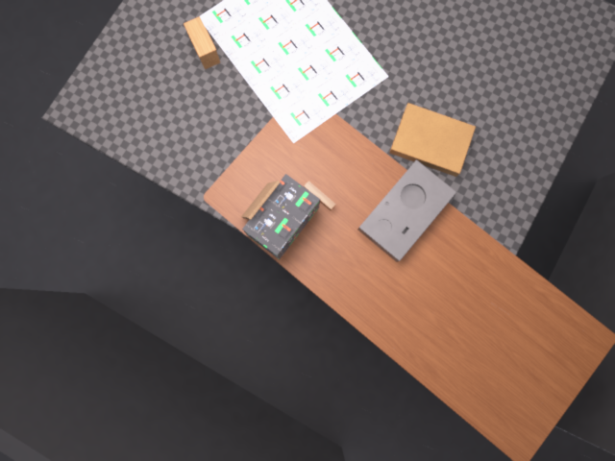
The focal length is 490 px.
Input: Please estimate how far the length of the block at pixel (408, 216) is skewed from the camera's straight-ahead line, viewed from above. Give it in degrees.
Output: 40
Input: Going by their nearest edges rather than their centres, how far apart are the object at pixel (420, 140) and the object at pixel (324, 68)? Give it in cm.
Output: 6
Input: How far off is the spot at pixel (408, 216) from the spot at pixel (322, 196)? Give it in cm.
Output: 15
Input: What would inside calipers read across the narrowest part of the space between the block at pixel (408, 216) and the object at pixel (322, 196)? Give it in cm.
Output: 6
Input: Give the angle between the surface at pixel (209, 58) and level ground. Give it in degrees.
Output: 89
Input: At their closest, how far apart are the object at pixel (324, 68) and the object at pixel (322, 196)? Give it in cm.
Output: 8
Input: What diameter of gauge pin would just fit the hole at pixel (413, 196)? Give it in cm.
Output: 4
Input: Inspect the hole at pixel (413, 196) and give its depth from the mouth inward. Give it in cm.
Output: 1
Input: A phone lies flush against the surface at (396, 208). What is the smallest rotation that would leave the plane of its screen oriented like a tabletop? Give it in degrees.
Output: 0
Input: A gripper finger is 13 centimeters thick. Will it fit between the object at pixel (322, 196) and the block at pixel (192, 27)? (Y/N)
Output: Y
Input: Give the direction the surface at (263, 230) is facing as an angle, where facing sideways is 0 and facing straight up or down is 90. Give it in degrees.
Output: 90
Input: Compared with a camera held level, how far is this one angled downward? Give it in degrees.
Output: 81
